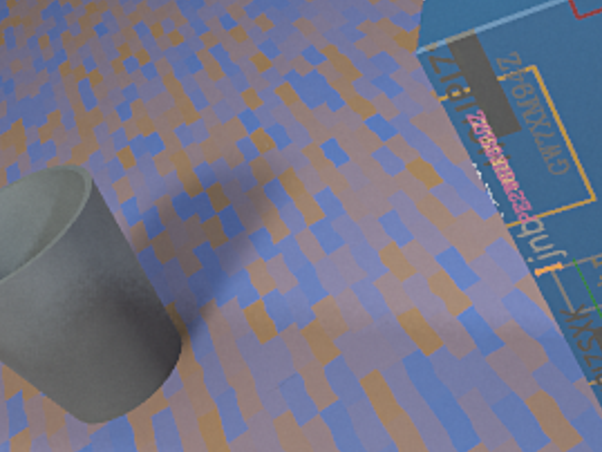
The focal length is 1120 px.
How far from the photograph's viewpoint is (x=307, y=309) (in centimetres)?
48.7

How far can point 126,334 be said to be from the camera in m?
0.479

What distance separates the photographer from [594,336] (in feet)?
0.929

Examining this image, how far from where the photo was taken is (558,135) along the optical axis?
245 millimetres

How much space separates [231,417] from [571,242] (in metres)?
0.227

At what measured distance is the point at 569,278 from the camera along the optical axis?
272mm

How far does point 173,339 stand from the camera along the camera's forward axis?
19.92 inches

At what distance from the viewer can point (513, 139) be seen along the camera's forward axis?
248 millimetres

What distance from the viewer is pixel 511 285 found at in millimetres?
432

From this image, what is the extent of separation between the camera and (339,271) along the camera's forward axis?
0.496m

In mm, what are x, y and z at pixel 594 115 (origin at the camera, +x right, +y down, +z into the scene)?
(64, -24, 240)

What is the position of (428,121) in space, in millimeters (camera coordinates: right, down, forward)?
(63, -52, 553)

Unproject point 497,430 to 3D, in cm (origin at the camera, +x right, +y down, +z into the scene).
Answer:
(6.7, 7.0, 38.1)
